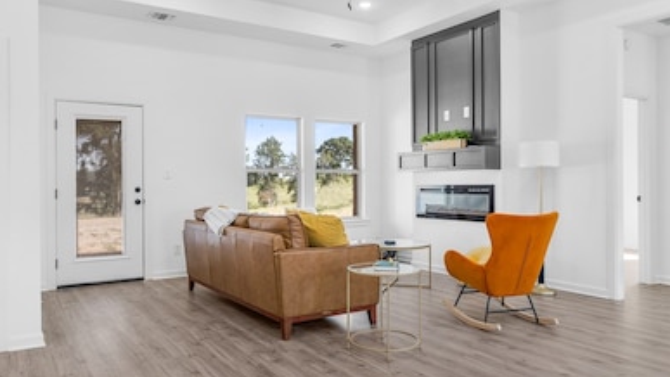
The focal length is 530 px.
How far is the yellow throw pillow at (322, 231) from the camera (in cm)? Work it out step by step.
Edge pixels: (296, 212), (348, 244)
True size ~ 48.0 cm
Size in the image = sqrt((348 - 296)**2 + (244 - 212)**2) = 61 px
Distance = focal length * true size / size in the image = 530 * 48.0 / 61 = 417.0 cm
